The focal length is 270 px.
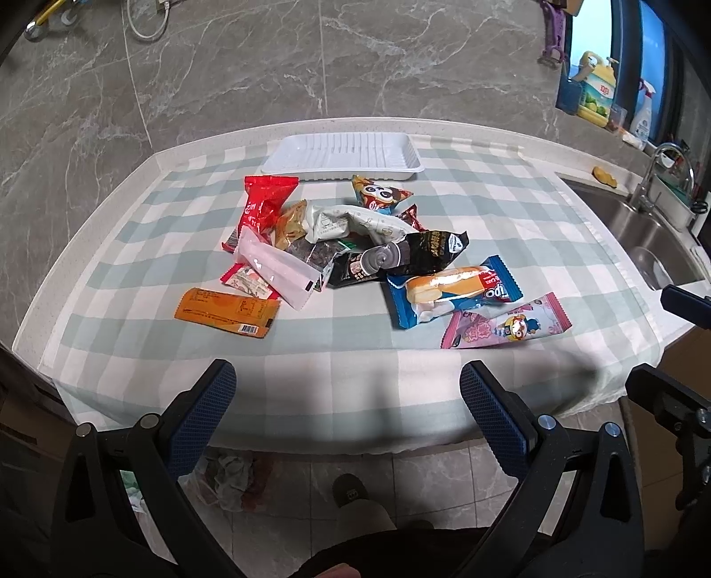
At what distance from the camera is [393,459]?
0.770m

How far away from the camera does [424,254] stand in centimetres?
25.1

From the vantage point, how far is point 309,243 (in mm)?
290

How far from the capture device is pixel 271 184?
12.10 inches

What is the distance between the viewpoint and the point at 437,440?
191mm

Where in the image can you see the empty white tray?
[342,154]

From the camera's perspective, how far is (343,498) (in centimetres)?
65.2

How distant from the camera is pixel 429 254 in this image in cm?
24.8

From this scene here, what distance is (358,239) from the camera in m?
0.304
